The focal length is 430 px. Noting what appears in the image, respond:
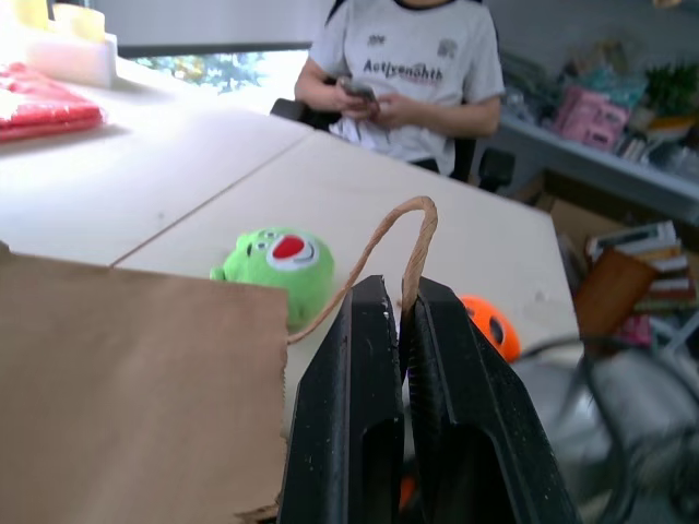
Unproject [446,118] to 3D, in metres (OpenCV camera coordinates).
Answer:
(0.215, -0.324, 0.953)

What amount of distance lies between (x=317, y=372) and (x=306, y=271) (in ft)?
0.813

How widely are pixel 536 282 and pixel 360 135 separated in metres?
0.619

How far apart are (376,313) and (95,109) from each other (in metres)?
0.571

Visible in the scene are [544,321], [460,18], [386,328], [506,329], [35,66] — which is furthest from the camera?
[460,18]

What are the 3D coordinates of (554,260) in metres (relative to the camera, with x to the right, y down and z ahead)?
(0.268, -0.005, 0.560)

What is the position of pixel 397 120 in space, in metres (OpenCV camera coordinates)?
(0.105, -0.316, 0.945)

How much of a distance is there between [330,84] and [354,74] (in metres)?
0.069

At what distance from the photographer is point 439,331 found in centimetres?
7.2

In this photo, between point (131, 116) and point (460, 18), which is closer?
point (131, 116)

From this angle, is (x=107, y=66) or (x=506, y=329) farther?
(x=107, y=66)

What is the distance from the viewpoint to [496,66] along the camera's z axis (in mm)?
956

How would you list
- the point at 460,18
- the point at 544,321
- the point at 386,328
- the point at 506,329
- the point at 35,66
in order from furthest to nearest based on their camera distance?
the point at 460,18 → the point at 35,66 → the point at 544,321 → the point at 506,329 → the point at 386,328

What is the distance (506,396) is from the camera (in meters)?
0.064

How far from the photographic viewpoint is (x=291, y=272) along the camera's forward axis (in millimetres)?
308

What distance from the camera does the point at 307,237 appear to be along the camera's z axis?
0.348m

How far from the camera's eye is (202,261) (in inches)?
14.17

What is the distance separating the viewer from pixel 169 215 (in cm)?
40.4

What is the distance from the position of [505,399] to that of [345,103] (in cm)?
92.3

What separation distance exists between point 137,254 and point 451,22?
87.3 cm

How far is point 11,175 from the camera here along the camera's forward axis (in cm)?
39.2

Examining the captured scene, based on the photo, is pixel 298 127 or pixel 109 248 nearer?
pixel 109 248

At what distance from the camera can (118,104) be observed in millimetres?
610
